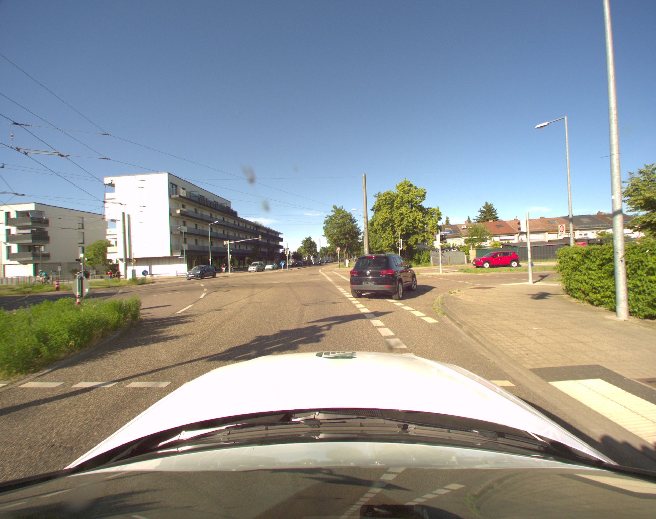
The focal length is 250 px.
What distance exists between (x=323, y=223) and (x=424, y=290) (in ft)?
135

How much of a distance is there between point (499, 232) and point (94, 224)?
83765mm

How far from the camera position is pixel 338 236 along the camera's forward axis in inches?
1967

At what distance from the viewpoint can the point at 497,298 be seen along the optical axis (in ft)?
24.8

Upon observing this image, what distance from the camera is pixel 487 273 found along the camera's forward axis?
1829 cm

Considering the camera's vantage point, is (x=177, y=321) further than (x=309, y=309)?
No

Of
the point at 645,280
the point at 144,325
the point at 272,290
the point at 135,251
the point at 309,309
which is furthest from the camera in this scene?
the point at 135,251

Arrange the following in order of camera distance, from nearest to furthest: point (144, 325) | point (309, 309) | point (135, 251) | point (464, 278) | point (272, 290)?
point (144, 325) → point (309, 309) → point (272, 290) → point (464, 278) → point (135, 251)

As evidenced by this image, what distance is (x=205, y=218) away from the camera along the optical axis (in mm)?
48933

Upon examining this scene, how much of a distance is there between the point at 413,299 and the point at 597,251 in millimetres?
4742

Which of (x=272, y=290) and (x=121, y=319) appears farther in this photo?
(x=272, y=290)

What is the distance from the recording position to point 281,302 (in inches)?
338

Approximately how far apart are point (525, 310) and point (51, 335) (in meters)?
9.32

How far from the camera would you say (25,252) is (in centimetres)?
4295

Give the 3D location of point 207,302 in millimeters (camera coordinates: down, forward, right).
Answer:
(1619, 9011, -4574)

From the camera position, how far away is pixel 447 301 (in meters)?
7.46

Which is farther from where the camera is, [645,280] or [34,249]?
[34,249]

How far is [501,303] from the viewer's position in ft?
22.0

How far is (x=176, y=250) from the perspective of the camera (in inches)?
1526

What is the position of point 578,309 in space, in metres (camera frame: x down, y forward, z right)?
(1.14, 5.57, 5.59)

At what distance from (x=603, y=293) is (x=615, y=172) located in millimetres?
2562

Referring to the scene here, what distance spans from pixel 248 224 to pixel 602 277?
7087 cm

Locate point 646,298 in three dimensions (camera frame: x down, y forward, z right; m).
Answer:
(0.74, 4.58, 5.86)
